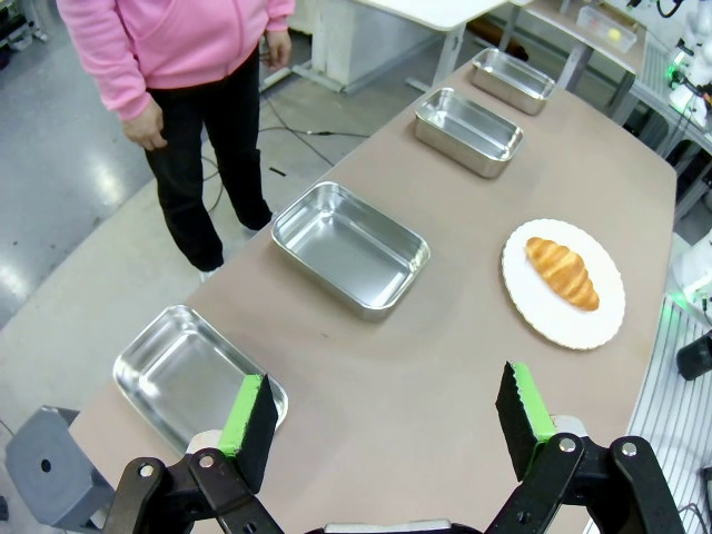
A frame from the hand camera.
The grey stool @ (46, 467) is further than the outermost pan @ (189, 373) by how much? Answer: Subtracting the depth of the outermost pan @ (189, 373) from that of the grey stool @ (46, 467) gives 0.265 m.
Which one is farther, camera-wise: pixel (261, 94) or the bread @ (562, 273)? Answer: Between pixel (261, 94) and the bread @ (562, 273), the one lying at greater depth is pixel (261, 94).
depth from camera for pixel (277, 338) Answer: In camera coordinates, pixel (277, 338) has a depth of 0.484 m.
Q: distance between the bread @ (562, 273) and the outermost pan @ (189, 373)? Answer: The Euclidean distance from the bread @ (562, 273) to the outermost pan @ (189, 373) measures 0.524 m.
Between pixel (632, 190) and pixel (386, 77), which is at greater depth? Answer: Measured from the camera, the farther of pixel (632, 190) and pixel (386, 77) is pixel (386, 77).
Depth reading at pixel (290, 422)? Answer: As far as I can tell, pixel (290, 422) is 0.436 m from the camera.
